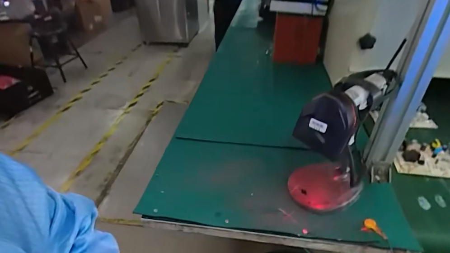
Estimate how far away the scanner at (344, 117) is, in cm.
44.1
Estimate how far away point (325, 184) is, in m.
0.519
